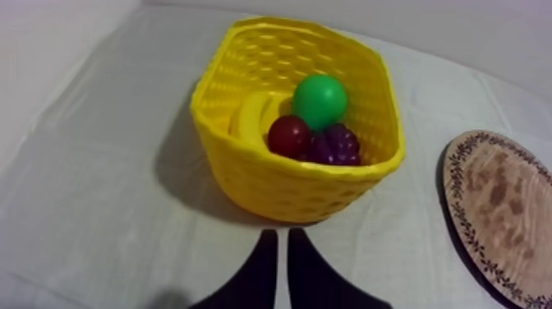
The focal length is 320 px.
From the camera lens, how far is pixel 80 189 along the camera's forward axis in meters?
0.301

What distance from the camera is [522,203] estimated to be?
1.137 feet

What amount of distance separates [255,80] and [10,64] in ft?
1.108

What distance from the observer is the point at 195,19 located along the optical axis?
0.565 m

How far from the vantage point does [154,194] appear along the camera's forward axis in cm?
31.2

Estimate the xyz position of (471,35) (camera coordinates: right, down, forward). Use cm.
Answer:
(41.3, -25.7, 54.3)

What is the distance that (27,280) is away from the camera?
220 millimetres

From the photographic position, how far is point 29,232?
25.4 centimetres

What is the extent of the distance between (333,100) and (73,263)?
1.069 feet

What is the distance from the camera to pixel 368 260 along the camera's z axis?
0.292 meters

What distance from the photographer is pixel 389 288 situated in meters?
0.273

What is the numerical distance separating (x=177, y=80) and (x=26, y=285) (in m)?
0.335

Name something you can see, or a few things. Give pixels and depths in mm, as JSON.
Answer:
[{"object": "small red fruit", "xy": [289, 136], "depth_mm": 326}, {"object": "green pear", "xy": [319, 99], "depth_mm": 354}, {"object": "yellow basket", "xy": [246, 177], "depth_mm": 246}, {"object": "banana", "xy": [250, 115], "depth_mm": 379}]

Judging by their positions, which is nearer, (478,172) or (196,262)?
(196,262)

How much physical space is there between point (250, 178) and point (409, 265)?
0.613 feet

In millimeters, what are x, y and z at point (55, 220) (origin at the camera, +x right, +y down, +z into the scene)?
(-232, 67, 271)

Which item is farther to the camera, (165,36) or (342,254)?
(165,36)

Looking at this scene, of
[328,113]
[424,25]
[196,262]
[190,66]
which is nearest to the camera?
[196,262]
